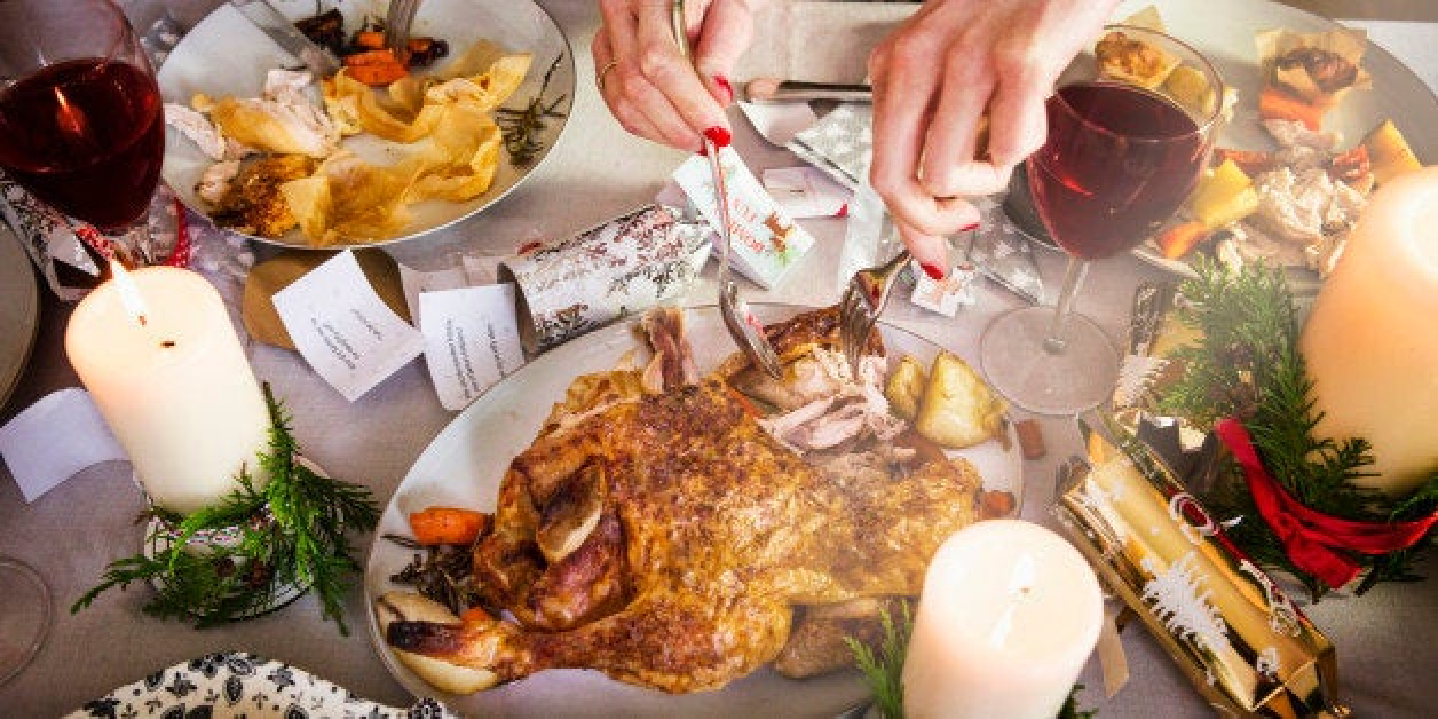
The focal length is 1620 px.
### wondering how long the roasted turkey at pixel <685, 534> is
A rough figure will do. Use a full sentence.
The length of the roasted turkey at pixel <685, 534> is about 267 millimeters.

### Could you tell me whether the green foliage sprig at pixel <259, 541> would fit into a gap 200 millimeters wide? Return a boolean.
True

### Width of the lit candle at pixel <170, 383> please. A rough figure will do. Use a full sentence.
Width-wise, the lit candle at pixel <170, 383> comes in at 64 millimeters.

